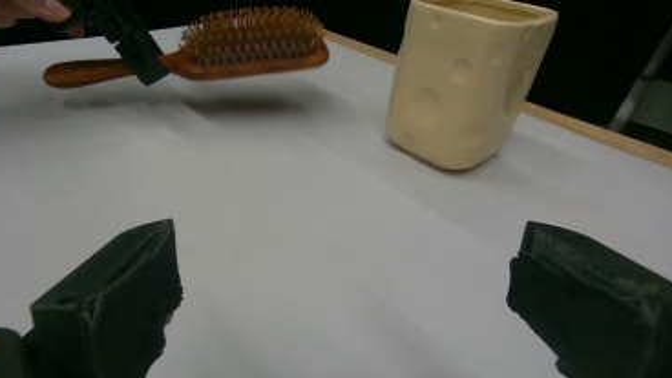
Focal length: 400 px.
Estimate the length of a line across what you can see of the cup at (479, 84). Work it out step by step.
Real size: about 9.6 cm
Edges: (397, 67), (526, 95)
Size in pixels = sqrt((526 - 397)^2 + (95 - 67)^2) = 132 px
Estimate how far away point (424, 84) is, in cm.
28.5
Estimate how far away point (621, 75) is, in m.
1.422
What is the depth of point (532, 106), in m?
0.495
